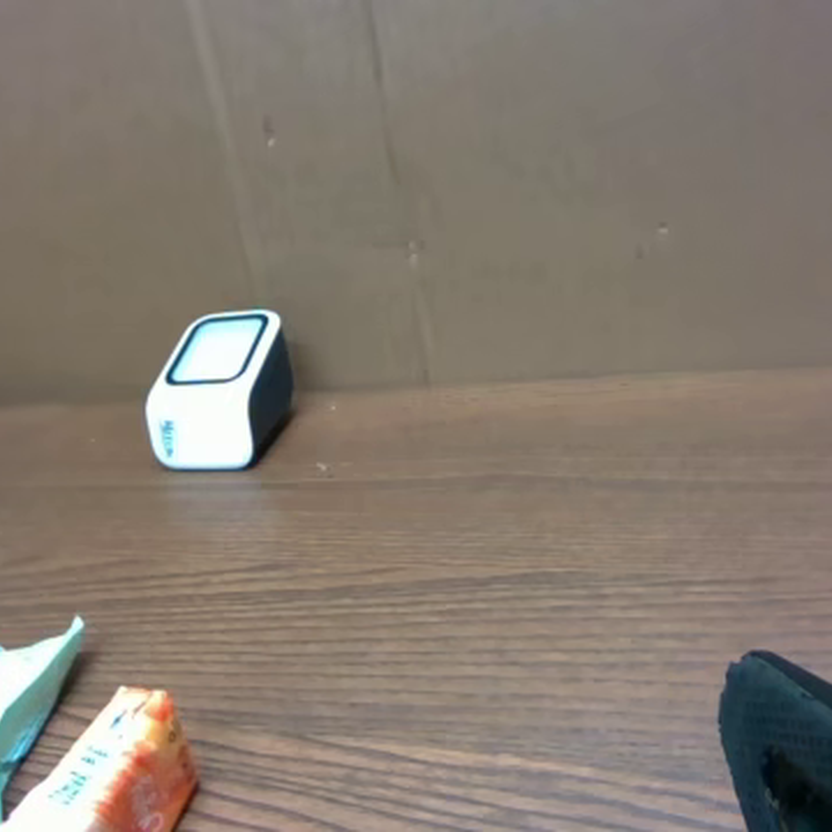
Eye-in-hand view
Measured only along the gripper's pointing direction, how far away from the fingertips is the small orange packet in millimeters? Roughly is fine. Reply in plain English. Close to 114 millimeters.
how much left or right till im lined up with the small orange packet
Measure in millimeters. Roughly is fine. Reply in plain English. Best guess: 89 millimeters to the left.
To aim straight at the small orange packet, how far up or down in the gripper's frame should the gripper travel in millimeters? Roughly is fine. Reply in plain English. Roughly 161 millimeters down.
